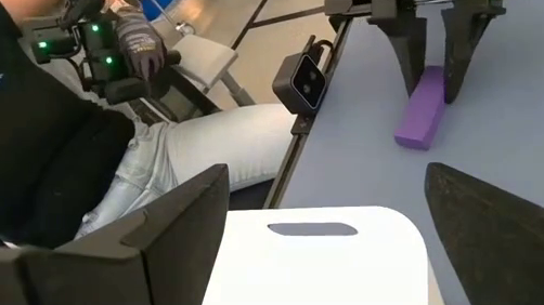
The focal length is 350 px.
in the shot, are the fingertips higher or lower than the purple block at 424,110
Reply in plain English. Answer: In the shot, the fingertips appear lower than the purple block at 424,110.
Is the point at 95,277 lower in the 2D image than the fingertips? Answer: Yes.
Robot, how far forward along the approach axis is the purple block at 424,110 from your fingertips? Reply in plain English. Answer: 16.4 centimeters along the approach axis.
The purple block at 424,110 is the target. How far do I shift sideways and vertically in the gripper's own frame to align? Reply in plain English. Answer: It's 9.4 centimeters right and 3.6 centimeters down.
